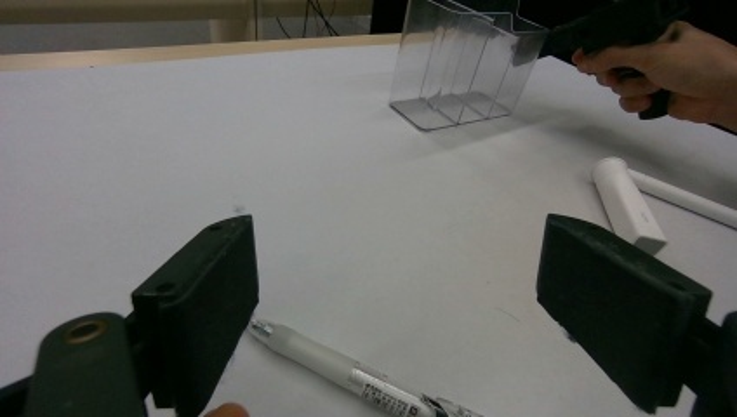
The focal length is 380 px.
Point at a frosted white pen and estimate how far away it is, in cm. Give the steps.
Location: (367, 383)
Endpoints: (355, 392), (366, 367)
Size in pixels = √((366 − 355)² + (392 − 367)²) = 27 px
Actual size ≈ 1.1 cm
Distance from the camera = focal length × actual size ÷ size in pixels = 380 × 1.1 ÷ 27 = 15.5 cm
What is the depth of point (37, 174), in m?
0.227
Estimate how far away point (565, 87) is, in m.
0.494
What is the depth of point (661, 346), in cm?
6.6
